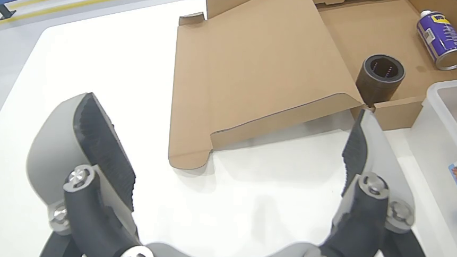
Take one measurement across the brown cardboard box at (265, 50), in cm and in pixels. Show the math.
True span ≈ 26.6 cm
Endpoints: (173, 87), (325, 28)
Span in pixels = √((325 − 173)² + (87 − 28)²) = 163 px
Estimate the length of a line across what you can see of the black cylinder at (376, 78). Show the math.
True span ≈ 4.9 cm
Endpoints: (361, 69), (395, 90)
Span in pixels = √((395 − 361)² + (90 − 69)²) = 40 px
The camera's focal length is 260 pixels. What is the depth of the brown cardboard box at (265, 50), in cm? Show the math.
Distance = focal length × true span / span in pixels = 260 × 26.6 / 163 = 42.4 cm
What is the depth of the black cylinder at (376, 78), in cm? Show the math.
Distance = focal length × true span / span in pixels = 260 × 4.9 / 40 = 31.9 cm
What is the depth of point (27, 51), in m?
2.07
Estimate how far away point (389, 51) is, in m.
0.43
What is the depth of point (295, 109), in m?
0.30
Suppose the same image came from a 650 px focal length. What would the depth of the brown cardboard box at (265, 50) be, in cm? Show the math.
Distance = focal length × true span / span in pixels = 650 × 26.6 / 163 = 106.1 cm
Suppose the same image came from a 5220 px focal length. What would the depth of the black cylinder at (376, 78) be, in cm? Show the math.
Distance = focal length × true span / span in pixels = 5220 × 4.9 / 40 = 639.5 cm
